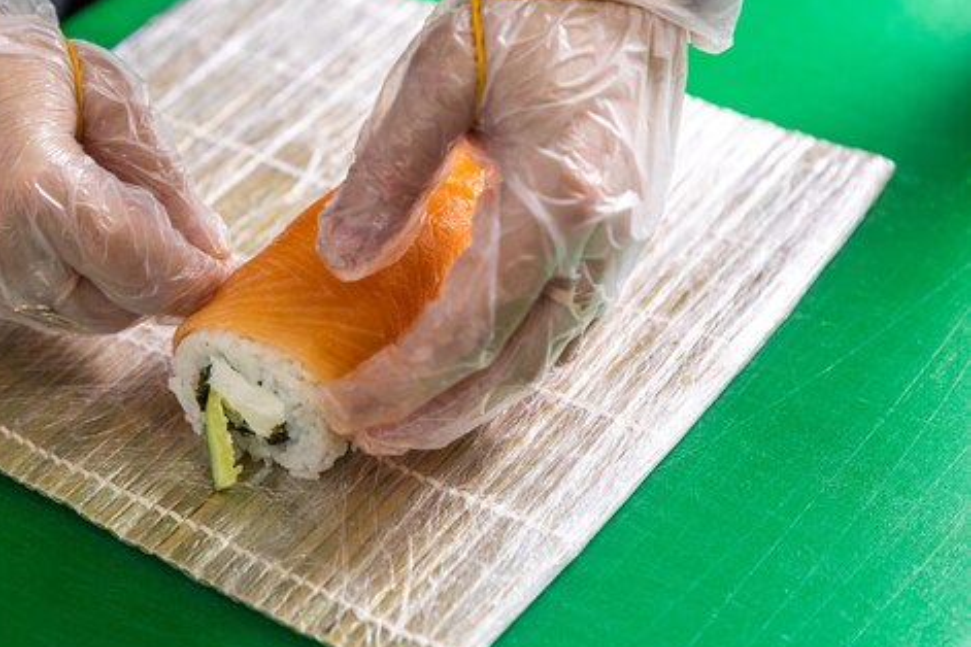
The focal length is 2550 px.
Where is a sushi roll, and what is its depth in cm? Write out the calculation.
Location: (306, 332)
Edge pixels: (198, 431), (483, 172)
Size in pixels = sqrt((483 - 198)**2 + (431 - 172)**2) = 385 px
True size ~ 10.5 cm
Distance from the camera = focal length * true size / size in pixels = 2550 * 10.5 / 385 = 69.5 cm
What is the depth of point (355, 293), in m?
0.70
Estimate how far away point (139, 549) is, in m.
0.70
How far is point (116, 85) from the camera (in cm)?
73.5
